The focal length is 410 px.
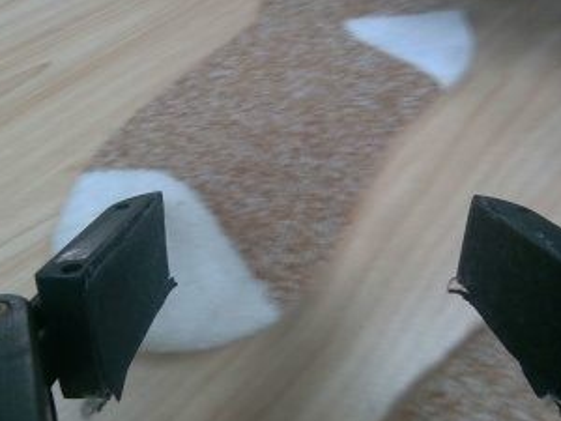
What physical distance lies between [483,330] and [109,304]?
128 millimetres

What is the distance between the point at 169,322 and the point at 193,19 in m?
0.159

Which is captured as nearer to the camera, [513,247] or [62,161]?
[513,247]

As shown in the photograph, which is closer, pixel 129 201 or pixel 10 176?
pixel 129 201

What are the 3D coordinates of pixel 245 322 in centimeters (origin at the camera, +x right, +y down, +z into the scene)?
(-1.1, 3.4, 12.4)

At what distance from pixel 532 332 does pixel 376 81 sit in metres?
0.132

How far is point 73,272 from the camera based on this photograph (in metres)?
0.066

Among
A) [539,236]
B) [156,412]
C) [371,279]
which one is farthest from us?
[371,279]

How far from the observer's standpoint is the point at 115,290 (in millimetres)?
72

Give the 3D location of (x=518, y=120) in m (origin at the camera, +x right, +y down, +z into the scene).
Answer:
(0.113, -0.043, 0.192)

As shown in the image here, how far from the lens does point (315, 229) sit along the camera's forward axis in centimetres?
14.5

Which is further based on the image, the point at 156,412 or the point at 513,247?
the point at 156,412

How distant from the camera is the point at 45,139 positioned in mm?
167

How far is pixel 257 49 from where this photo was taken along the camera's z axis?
184 mm

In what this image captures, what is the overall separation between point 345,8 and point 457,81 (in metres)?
0.067

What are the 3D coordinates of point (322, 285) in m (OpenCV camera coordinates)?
(0.015, 0.027, 0.147)

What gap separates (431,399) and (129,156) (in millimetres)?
133

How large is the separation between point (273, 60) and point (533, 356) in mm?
150

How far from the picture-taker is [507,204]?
0.294 feet

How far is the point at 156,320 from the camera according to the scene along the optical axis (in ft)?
0.392

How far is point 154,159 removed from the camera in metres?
0.146

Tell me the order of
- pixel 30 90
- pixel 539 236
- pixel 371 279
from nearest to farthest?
pixel 539 236
pixel 371 279
pixel 30 90

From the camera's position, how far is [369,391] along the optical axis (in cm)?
13.2
